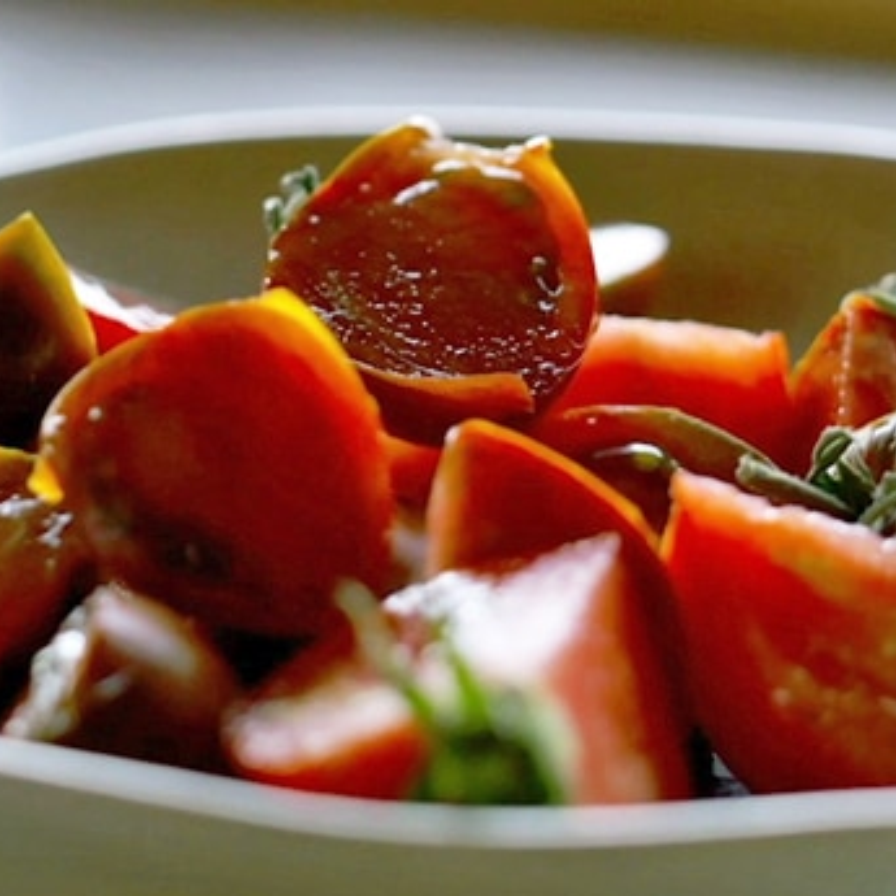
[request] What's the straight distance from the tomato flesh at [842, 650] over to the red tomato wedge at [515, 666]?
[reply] 4.0 cm
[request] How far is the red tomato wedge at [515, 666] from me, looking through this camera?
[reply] 36.5 cm
